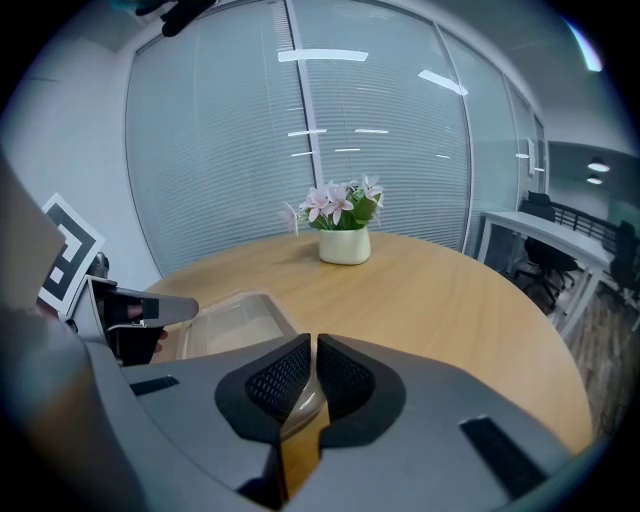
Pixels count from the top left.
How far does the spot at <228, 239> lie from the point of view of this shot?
71.6 cm
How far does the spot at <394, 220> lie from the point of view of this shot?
79.6 cm
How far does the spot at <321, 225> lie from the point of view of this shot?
34.1 cm
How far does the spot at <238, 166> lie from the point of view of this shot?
58.7 cm
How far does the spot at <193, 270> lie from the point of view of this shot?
44.3 cm
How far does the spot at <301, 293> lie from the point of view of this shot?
26.6 cm
